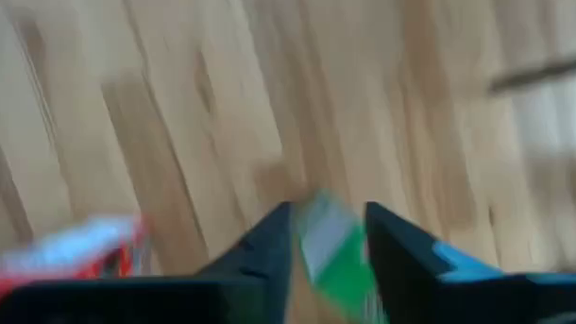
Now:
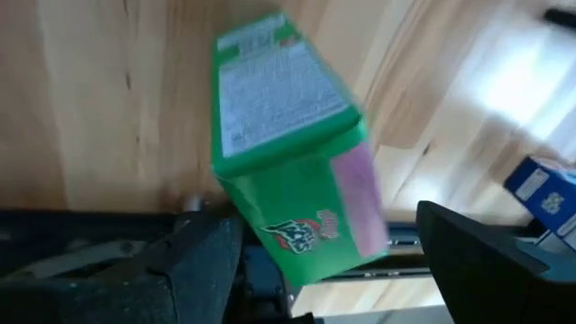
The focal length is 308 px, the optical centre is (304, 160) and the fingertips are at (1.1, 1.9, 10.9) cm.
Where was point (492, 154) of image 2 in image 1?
[560, 188]
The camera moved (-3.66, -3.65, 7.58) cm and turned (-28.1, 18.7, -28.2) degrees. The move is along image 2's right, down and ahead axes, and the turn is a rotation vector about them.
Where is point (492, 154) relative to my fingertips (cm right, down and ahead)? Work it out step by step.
Same point in image 1: (560, 188)
Lens distortion: small
Without the rotation = (560, 188) rotated by (28.1, -18.7, 28.2) degrees = (423, 123)
Disparity in x = 423 − 492 = -69 px
Pixels from centre = 423 − 304 = 119 px
Depth = (focal length × move right − pixels from centre × move ahead) ÷ disparity = (308 × (-3.66) − 119 × 7.58) ÷ (-69) = (-1127.28 − 902.02) ÷ (-69) = -2029.3 ÷ (-69) = 29.4 cm
Right of the camera ≈ 18.1 cm
Down from the camera ≈ -0.6 cm
From the fingertips = (right, down, depth) − fingertips = (18.1, -0.6, 29.4) − (1.1, 1.9, 10.9) = (17.0, -2.5, 18.5) cm
Would closing now pinch that exact spot? no
